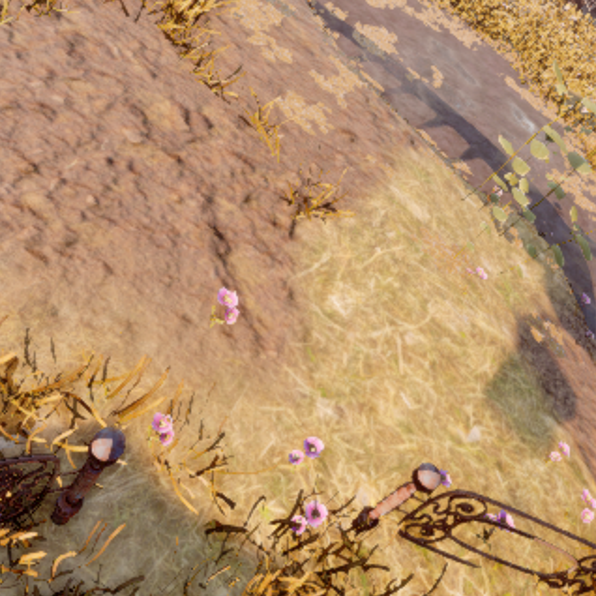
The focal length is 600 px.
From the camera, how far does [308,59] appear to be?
28.6 feet

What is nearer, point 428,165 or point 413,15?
point 428,165

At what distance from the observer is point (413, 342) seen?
6.04 metres

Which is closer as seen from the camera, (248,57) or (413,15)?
(248,57)

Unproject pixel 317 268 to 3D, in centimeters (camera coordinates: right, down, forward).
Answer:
(22, -33, 603)

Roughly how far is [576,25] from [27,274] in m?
23.1

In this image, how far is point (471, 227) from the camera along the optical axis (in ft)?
28.1

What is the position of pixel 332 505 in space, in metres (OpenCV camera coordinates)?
(0.28, 1.44, 4.64)

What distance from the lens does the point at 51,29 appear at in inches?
244

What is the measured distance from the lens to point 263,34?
331 inches

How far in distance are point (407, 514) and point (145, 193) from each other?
11.2ft

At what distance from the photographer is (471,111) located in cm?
1201

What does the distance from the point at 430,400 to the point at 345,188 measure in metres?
2.74

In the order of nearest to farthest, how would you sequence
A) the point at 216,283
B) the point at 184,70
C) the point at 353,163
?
the point at 216,283 < the point at 184,70 < the point at 353,163

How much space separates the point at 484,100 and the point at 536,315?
6.80m

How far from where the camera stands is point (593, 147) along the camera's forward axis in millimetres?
13795

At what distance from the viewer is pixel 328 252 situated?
246 inches

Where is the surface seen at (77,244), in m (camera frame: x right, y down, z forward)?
(-1.72, -0.46, 4.90)

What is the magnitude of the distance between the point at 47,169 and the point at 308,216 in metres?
2.53

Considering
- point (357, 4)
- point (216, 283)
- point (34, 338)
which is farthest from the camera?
point (357, 4)

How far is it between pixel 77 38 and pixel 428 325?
4.85m

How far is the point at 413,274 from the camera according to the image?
6721mm

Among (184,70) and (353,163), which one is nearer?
(184,70)
